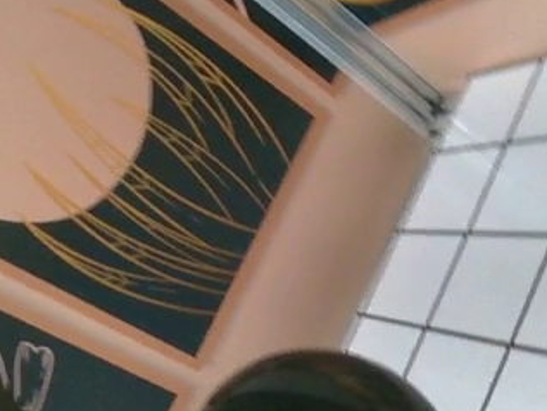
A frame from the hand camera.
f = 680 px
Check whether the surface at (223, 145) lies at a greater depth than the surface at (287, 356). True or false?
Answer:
True
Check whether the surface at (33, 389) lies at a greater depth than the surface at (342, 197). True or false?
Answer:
False
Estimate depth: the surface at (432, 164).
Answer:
Approximately 76.4 cm
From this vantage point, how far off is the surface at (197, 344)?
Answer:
Approximately 72.2 cm
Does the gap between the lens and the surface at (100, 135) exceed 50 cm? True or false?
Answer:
True
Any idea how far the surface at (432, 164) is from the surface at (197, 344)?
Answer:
Approximately 32.3 cm
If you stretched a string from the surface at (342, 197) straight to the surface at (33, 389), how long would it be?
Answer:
Approximately 40.6 cm
